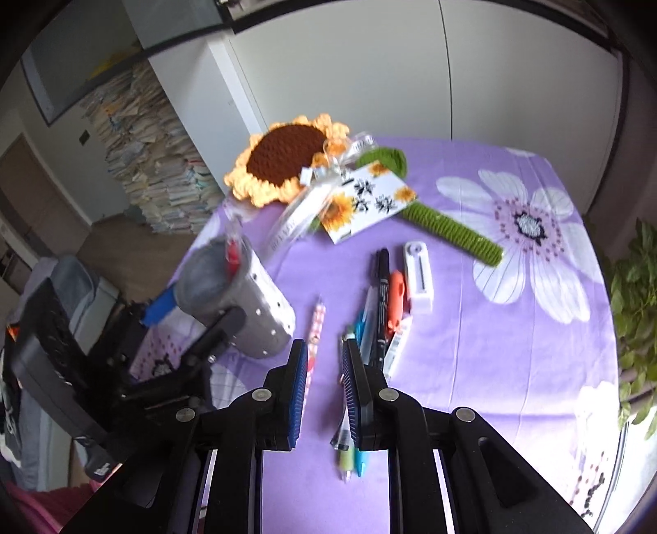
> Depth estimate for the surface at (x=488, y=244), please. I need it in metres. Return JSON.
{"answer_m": 0.212}
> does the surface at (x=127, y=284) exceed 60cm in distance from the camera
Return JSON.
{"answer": true}
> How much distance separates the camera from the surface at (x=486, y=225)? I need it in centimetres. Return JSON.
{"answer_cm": 24.8}
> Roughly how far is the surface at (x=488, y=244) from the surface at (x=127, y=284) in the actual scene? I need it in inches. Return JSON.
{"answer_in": 70.1}
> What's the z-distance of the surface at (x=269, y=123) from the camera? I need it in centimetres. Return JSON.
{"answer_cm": 62.8}
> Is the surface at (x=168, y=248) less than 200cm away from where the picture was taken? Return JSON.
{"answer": true}
